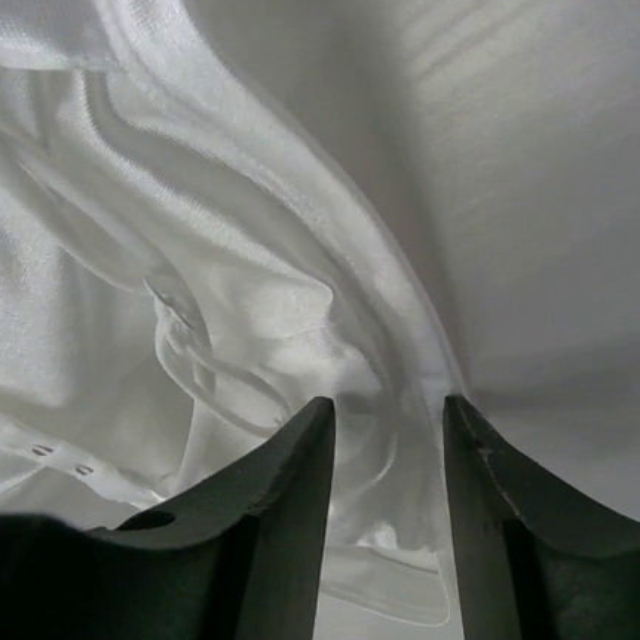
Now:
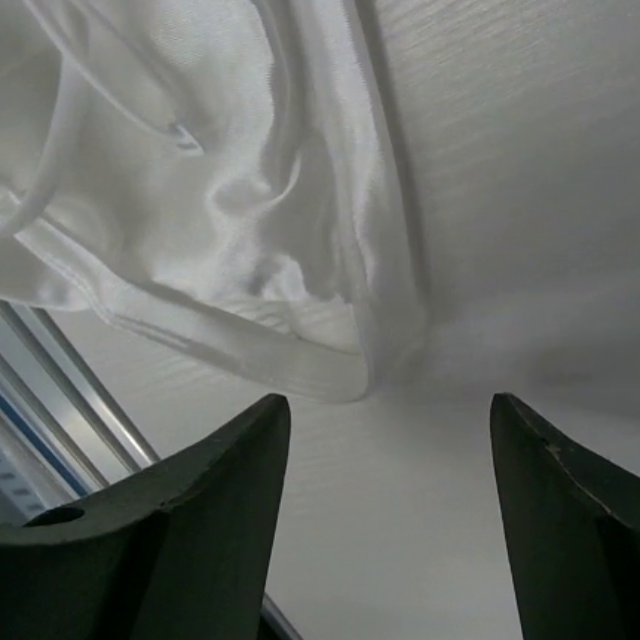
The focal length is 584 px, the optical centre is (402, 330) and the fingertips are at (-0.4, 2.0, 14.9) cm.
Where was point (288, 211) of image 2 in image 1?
[385, 486]
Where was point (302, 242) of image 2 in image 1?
[395, 509]
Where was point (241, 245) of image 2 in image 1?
[343, 516]
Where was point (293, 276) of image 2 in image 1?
[388, 536]
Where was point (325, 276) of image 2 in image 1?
[416, 534]
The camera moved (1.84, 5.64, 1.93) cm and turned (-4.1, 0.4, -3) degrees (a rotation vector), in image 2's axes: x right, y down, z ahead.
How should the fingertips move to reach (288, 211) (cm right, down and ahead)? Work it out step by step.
Same point in image 1: (385, 486)
Lens distortion: small
Corrected for the turn = (385, 486) rotated by (4.1, -0.4, 3) degrees = (374, 441)
Parallax in y = 441 − 211 = 230 px
Pixels from centre = 441 − 330 = 111 px
Depth = (focal length × move down − pixels from centre × move ahead) ÷ parallax = (584 × 5.64 − 111 × 1.93) ÷ 230 = (3293.76 − 214.23) ÷ 230 = 3079.53 ÷ 230 = 13.4 cm
Right of the camera = (x − centre x) × depth ÷ focal length = (288 − 402) × 13.4 ÷ 584 = -2.6 cm
Down from the camera = (y − centre y) × depth ÷ focal length = (211 − 330) × 13.4 ÷ 584 = -2.7 cm
Offset = (right, down, depth) − fingertips = (-2.6, -2.7, 13.4) − (-0.4, 2.0, 14.9) = (-2.2, -4.7, -1.5) cm
Between the fingers? no
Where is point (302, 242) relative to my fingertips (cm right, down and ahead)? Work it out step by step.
Same point in image 1: (395, 509)
Lens distortion: small
Corrected for the turn = (395, 509) rotated by (4.1, -0.4, 3) degrees = (383, 464)
Parallax in y = 464 − 242 = 222 px
Pixels from centre = 464 − 330 = 134 px
Depth = (focal length × move down − pixels from centre × move ahead) ÷ parallax = (584 × 5.64 − 134 × 1.93) ÷ 222 = (3293.76 − 258.62) ÷ 222 = 3035.14 ÷ 222 = 13.7 cm
Right of the camera = (x − centre x) × depth ÷ focal length = (302 − 402) × 13.7 ÷ 584 = -2.3 cm
Down from the camera = (y − centre y) × depth ÷ focal length = (242 − 330) × 13.7 ÷ 584 = -2.1 cm
Offset = (right, down, depth) − fingertips = (-2.3, -2.1, 13.7) − (-0.4, 2.0, 14.9) = (-1.9, -4.1, -1.2) cm
Between the fingers? no
